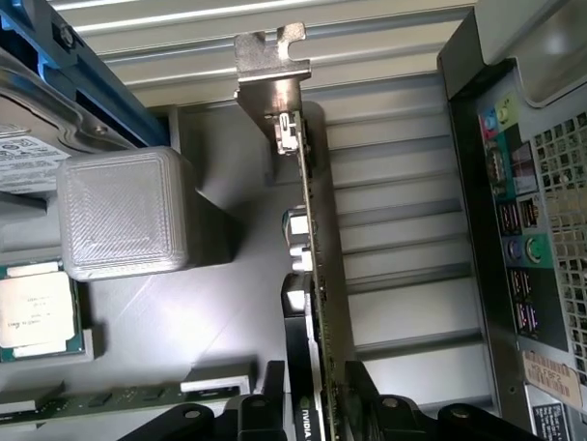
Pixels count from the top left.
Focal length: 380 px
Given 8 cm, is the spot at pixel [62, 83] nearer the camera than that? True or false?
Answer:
false
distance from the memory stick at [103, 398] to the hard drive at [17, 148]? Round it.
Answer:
14 cm
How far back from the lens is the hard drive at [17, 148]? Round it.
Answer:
13 cm
